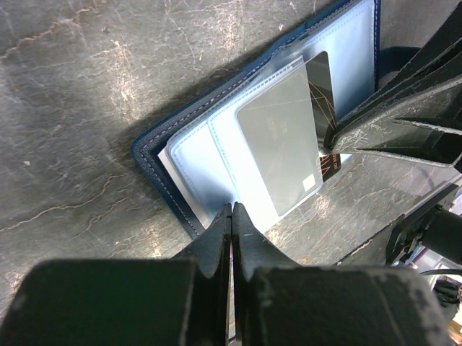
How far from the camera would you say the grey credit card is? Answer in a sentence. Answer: It's 13.7 cm away.
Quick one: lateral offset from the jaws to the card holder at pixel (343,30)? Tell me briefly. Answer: Something like 5.9 cm to the right.
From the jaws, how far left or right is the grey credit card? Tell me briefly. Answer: Close to 2.2 cm to the right.
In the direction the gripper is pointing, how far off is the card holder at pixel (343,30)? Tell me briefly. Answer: About 6.9 cm along the axis.
